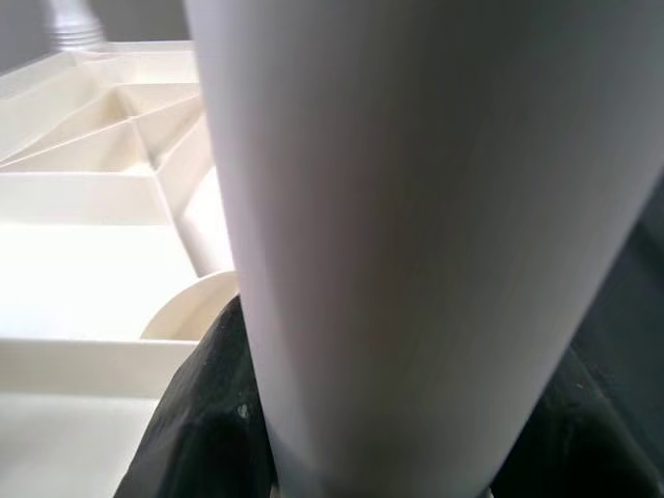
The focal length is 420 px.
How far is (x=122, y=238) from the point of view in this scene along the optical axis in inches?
8.97

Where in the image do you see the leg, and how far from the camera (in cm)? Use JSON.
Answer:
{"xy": [415, 239], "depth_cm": 4.7}

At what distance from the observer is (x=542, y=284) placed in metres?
0.051

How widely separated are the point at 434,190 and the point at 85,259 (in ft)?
0.725

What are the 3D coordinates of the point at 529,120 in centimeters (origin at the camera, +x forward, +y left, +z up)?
(4.1, -1.9, 1.2)

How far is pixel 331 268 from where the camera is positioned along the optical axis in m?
0.051

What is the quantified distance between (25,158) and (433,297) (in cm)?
32.9

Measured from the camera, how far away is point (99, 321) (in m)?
0.178

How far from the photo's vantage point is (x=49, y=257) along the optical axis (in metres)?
0.218

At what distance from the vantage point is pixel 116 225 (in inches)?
9.31

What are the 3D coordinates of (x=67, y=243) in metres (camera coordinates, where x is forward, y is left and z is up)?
(0.227, 0.146, 0.000)

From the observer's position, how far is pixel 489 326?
0.053 meters

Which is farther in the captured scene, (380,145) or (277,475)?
(277,475)

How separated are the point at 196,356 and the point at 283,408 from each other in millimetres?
16

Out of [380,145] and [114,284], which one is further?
[114,284]

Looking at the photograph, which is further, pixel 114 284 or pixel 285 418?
pixel 114 284

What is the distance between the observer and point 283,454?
61mm
